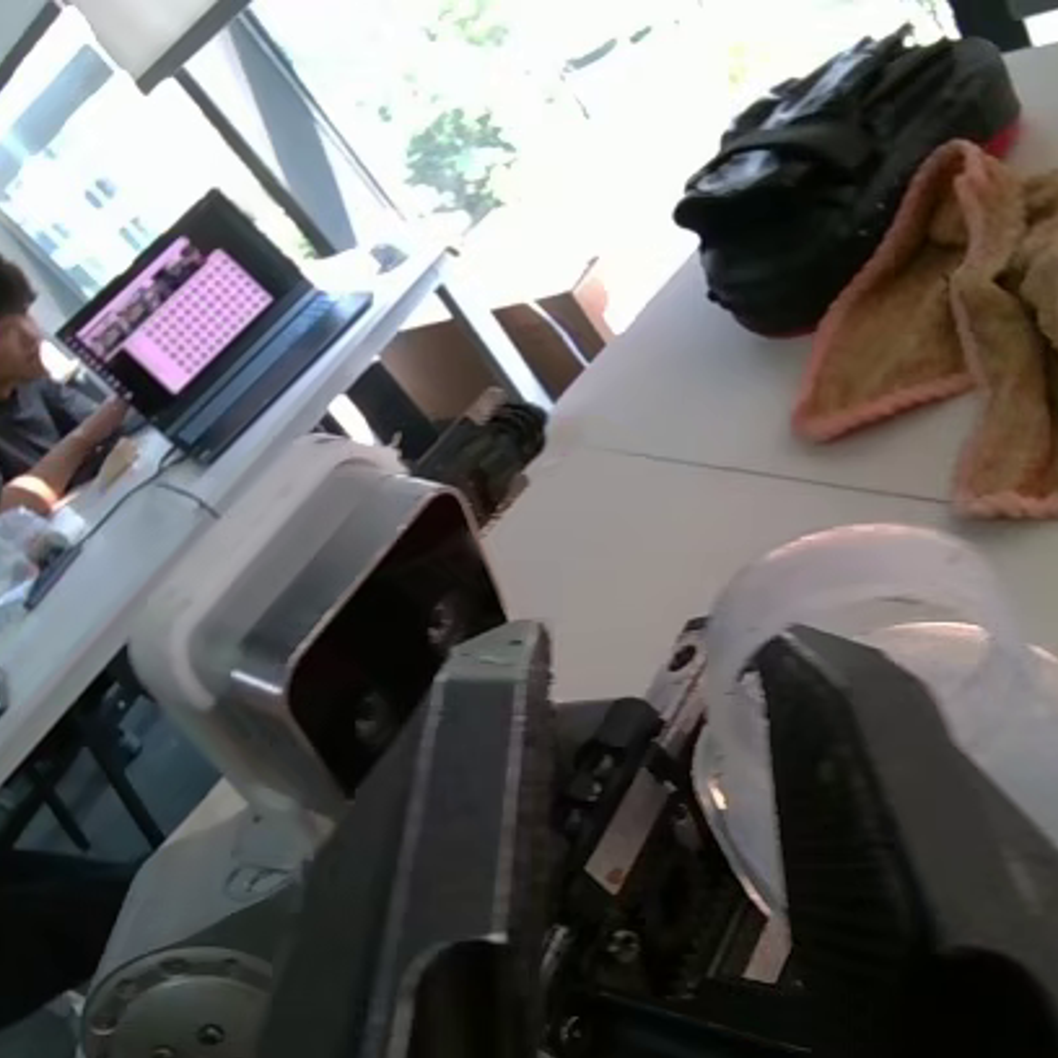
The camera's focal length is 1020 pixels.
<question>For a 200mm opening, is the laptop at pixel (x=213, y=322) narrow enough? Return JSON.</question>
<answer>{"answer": false}</answer>
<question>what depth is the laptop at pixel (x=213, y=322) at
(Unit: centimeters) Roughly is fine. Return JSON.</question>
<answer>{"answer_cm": 157}</answer>
